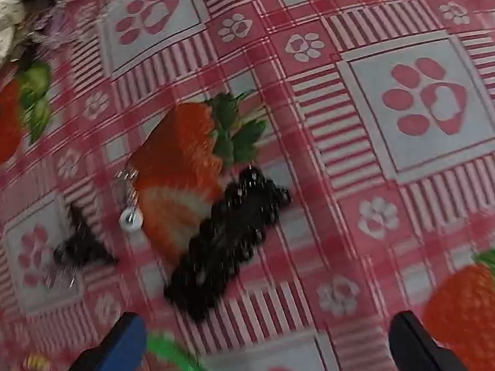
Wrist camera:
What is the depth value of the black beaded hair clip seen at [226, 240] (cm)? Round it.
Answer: 15cm.
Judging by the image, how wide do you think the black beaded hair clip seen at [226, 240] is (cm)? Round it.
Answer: 3cm.
